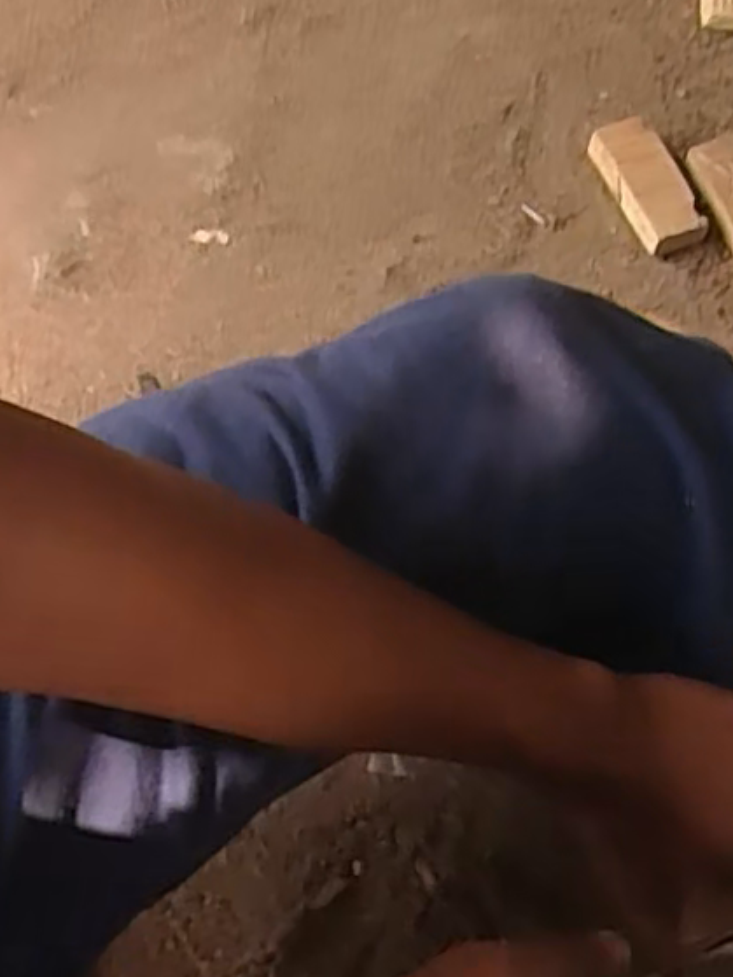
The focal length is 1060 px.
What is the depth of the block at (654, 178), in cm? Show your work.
Opposite edges: (611, 123), (685, 248)
Actual size ~ 10.2 cm
Size in the image = sqrt((685 - 611)**2 + (248 - 123)**2) = 145 px
Depth = focal length * actual size / size in the image = 1060 * 10.2 / 145 = 74.6 cm
